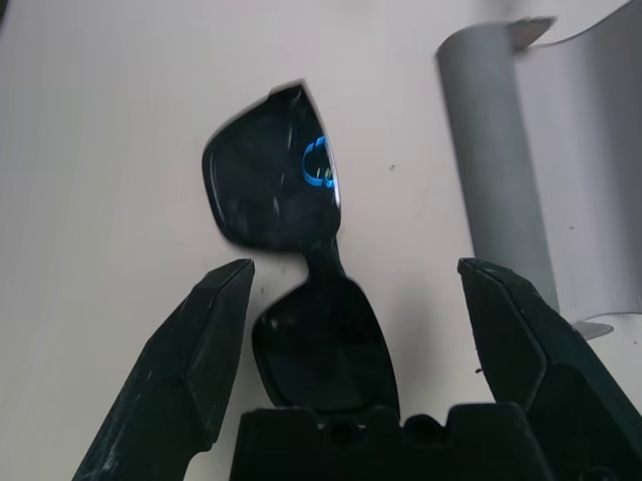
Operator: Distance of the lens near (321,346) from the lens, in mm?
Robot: 159 millimeters
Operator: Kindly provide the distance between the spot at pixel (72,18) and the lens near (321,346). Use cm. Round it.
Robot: 16 centimeters
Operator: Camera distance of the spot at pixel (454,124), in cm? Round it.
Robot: 20 centimeters
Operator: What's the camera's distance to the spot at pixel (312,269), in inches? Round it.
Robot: 7 inches
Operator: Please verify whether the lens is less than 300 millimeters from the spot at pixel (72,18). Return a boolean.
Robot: true
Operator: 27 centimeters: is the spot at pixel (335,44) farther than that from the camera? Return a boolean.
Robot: false
